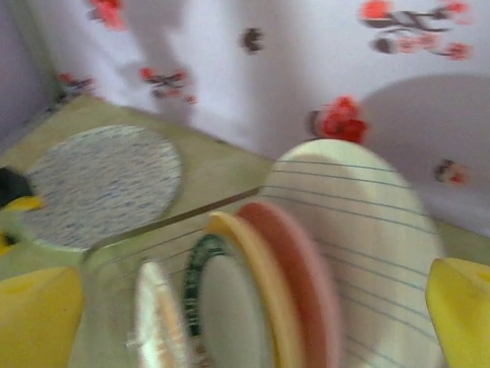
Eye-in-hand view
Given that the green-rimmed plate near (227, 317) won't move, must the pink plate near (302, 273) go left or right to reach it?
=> left
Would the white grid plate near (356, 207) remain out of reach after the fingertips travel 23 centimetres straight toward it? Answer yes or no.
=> yes
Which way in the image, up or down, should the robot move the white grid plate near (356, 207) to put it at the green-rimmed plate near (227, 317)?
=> down
